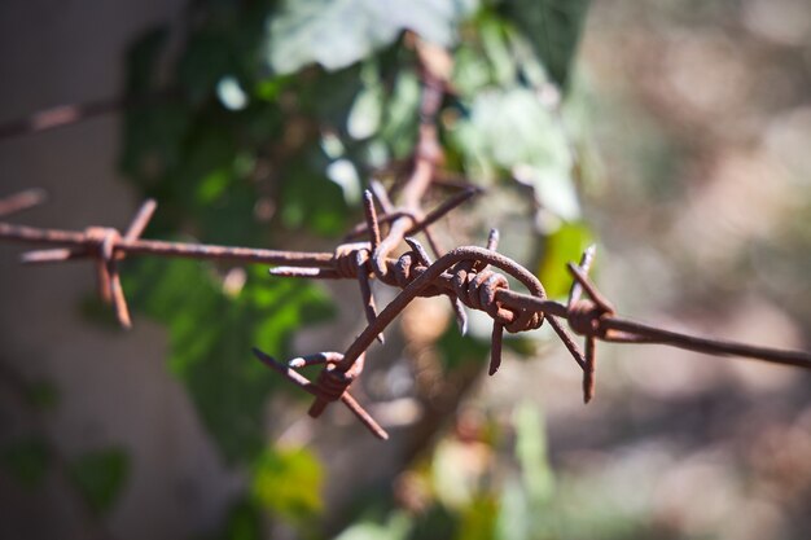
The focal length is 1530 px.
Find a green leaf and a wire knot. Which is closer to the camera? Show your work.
Green leaf: at (226, 339), depth ≈ 54.7 cm
Wire knot: at (487, 302), depth ≈ 34.3 cm
Compare the depths: 34.3 < 54.7
Answer: wire knot
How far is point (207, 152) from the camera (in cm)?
58.1
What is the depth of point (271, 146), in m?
0.584
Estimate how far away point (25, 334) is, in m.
0.632
